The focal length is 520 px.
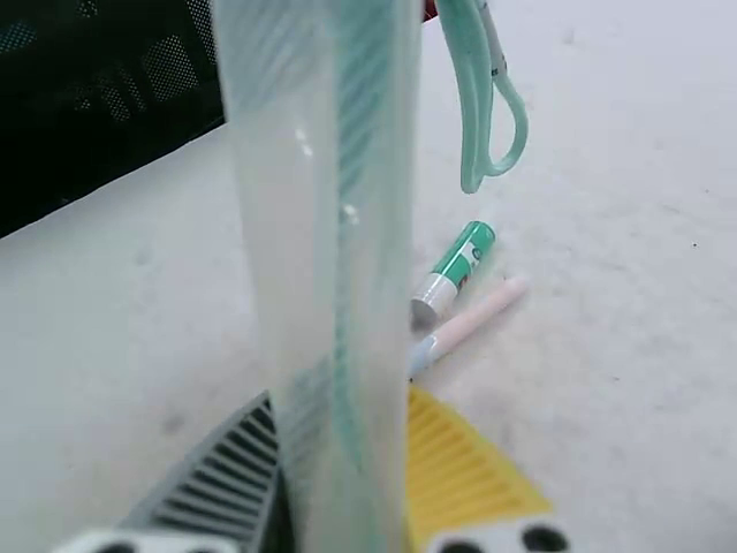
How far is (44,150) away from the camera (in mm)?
547

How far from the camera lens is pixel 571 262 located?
0.988ft

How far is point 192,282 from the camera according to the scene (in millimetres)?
347

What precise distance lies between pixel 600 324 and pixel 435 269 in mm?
90

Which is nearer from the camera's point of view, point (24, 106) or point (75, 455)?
point (75, 455)

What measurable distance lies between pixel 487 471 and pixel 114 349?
27.9 centimetres

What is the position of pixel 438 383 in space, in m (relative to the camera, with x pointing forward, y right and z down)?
(0.263, 0.035, 0.054)

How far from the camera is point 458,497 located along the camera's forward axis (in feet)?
0.327

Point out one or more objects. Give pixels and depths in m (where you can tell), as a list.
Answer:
- pale pink pen (472, 320): 0.283 m
- pouch (311, 207)

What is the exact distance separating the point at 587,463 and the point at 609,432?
0.061 feet

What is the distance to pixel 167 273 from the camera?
0.358m

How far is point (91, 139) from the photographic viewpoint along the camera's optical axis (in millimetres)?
570

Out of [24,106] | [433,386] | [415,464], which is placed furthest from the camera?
[24,106]

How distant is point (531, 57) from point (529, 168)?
167 mm

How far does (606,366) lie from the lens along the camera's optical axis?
252mm

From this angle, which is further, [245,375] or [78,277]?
[78,277]

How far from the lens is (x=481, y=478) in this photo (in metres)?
0.104

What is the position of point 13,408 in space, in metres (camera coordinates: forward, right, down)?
(0.302, -0.206, 0.076)
